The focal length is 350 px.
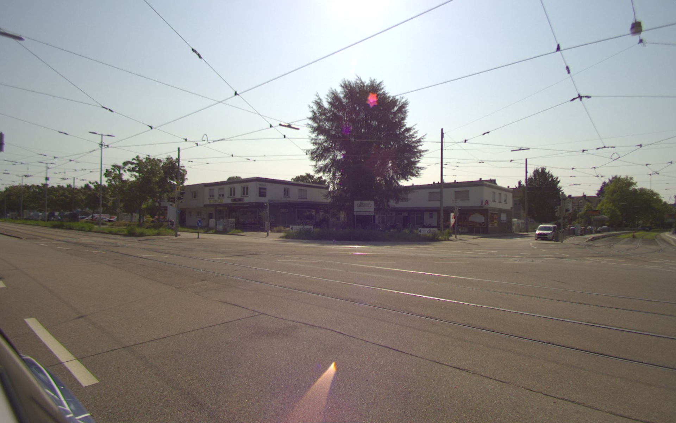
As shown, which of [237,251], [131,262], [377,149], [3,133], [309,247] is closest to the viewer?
[131,262]

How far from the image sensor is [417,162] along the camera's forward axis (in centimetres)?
4573

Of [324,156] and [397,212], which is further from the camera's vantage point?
[397,212]

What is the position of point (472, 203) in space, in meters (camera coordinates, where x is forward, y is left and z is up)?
(48.94, -19.44, 0.87)

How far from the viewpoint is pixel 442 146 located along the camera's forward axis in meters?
38.6

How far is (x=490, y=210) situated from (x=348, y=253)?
4073 centimetres

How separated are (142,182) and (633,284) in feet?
189

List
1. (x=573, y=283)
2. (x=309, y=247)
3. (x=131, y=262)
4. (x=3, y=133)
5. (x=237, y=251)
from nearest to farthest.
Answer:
(x=573, y=283) < (x=131, y=262) < (x=237, y=251) < (x=309, y=247) < (x=3, y=133)

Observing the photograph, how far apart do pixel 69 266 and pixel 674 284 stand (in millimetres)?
15768

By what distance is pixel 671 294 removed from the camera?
726 centimetres

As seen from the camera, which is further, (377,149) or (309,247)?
(377,149)

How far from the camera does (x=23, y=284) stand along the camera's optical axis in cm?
717

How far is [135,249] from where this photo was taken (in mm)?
16428

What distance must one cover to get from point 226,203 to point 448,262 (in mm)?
43516

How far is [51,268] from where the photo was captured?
9469mm

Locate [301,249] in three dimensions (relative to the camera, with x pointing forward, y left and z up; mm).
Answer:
(17577, 1543, -1902)

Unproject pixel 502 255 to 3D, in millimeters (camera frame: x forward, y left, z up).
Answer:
(16195, -7810, -2021)

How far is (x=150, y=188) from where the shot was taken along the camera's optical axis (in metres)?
50.7

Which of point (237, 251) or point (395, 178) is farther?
point (395, 178)

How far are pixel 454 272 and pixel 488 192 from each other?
4345 centimetres

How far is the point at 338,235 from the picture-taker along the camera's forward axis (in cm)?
3103

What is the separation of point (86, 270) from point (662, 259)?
2207cm

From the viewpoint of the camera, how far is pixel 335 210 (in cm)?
5198
